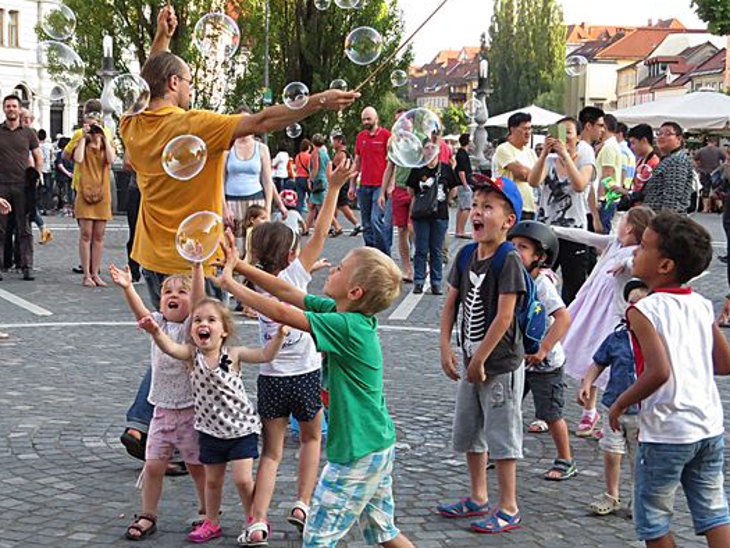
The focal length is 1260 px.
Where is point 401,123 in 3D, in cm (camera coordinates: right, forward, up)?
(21, 729, 86)

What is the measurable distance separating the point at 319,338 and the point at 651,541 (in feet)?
4.44

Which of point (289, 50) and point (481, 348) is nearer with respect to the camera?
point (481, 348)

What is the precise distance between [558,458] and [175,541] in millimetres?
2243

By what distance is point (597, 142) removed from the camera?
11.0 m

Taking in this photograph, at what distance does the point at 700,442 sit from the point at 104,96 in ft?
57.0

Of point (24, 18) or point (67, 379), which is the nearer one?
point (67, 379)

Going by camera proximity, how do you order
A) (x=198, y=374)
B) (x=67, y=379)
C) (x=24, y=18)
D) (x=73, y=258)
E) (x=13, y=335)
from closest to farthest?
(x=198, y=374), (x=67, y=379), (x=13, y=335), (x=73, y=258), (x=24, y=18)

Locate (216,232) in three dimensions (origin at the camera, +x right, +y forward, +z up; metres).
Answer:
(-0.58, 4.95, 0.16)

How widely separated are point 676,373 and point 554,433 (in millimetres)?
2085

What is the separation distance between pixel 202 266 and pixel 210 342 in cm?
38

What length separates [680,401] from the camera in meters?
4.37

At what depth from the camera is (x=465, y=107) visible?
80330 mm

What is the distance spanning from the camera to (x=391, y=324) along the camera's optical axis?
11.7 metres

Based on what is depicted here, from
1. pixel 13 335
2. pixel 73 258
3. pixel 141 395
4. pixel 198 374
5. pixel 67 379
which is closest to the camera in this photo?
pixel 198 374

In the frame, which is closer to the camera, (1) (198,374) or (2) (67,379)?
(1) (198,374)

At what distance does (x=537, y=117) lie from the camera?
113 feet

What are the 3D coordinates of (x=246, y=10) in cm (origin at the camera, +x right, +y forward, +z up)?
(-271, 2907, 603)

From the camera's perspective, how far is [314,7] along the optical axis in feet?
94.9

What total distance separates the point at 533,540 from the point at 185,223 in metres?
1.99

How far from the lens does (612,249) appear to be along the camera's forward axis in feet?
23.7

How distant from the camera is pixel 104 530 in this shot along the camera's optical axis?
531 centimetres

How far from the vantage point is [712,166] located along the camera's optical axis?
32511 mm
